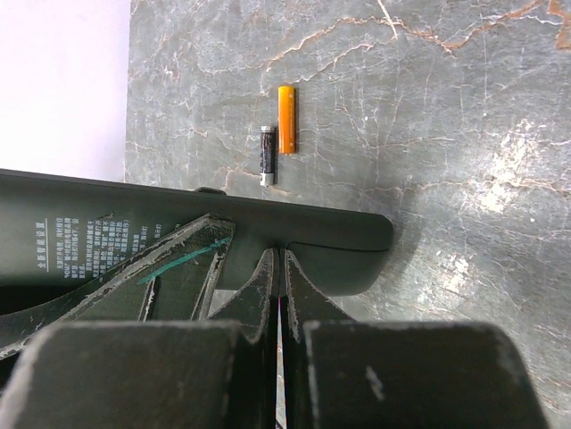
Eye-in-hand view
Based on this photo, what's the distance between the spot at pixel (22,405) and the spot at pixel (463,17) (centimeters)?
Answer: 18.3
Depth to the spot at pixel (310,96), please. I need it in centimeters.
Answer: 21.8
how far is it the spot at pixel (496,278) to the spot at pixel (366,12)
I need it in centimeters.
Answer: 14.5
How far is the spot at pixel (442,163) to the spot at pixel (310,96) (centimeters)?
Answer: 9.5
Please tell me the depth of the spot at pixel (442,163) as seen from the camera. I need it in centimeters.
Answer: 16.0
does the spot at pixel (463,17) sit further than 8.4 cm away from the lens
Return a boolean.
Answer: True
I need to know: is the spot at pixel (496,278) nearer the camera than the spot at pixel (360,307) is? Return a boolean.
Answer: True
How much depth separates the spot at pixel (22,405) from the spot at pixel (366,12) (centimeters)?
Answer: 15.2
